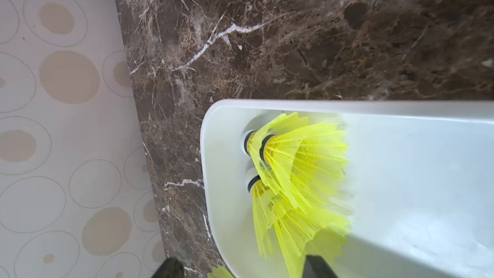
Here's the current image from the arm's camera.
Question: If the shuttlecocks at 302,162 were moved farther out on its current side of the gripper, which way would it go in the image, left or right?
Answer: right

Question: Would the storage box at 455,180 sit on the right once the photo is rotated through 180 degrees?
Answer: no

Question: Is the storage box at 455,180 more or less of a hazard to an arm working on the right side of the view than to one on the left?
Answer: more

